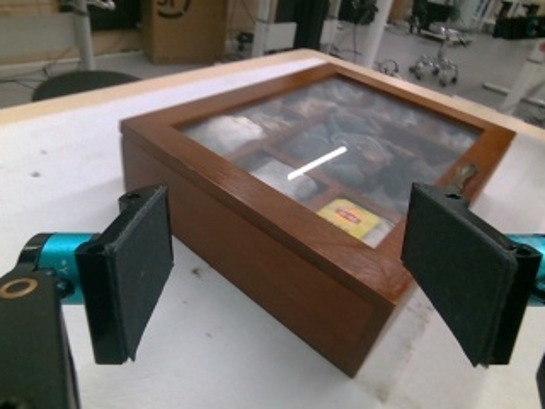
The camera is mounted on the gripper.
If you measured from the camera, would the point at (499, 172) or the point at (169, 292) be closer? point at (169, 292)
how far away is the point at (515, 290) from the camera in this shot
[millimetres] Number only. 73
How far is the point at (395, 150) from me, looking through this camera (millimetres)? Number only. 279
